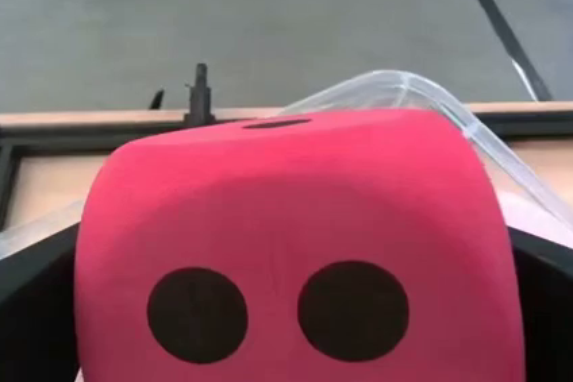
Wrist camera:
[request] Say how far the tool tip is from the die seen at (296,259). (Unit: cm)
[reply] 4.1 cm.
